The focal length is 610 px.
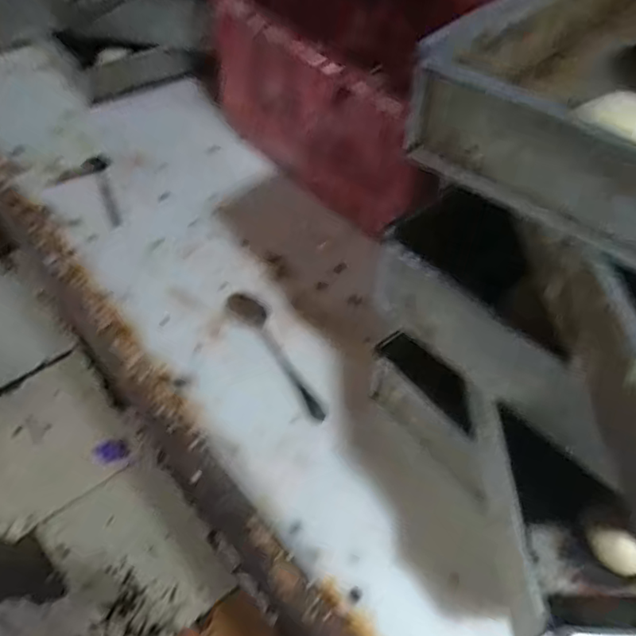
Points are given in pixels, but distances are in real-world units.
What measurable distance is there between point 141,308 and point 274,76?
0.976ft

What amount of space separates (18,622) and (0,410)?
19.71 inches

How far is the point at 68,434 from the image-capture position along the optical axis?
1.504 meters

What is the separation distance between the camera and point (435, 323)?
40.2 cm

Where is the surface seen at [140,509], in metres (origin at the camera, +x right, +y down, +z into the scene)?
(-0.403, 0.435, 1.391)

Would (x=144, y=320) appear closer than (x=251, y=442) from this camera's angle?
No

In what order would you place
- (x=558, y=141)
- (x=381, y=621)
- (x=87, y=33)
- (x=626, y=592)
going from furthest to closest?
(x=87, y=33), (x=381, y=621), (x=626, y=592), (x=558, y=141)

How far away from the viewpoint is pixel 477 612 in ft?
1.507

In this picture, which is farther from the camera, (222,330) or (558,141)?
(222,330)

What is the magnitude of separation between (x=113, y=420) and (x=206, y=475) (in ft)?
3.603

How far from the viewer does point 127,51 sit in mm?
860

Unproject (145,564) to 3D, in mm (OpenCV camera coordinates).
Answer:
(-372, 533, 1325)

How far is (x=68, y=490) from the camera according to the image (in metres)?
1.441

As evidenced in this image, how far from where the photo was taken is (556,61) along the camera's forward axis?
0.412 m

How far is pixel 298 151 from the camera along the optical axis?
0.744 metres

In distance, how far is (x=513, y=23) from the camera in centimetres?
35.0

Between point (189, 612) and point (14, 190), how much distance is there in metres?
0.929

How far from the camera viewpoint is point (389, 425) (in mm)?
569

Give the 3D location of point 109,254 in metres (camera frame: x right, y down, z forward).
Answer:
(-0.228, -0.069, 0.671)

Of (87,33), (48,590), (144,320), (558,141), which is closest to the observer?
(558,141)

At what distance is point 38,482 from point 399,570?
4.000 feet

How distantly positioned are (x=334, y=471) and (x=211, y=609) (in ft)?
2.951
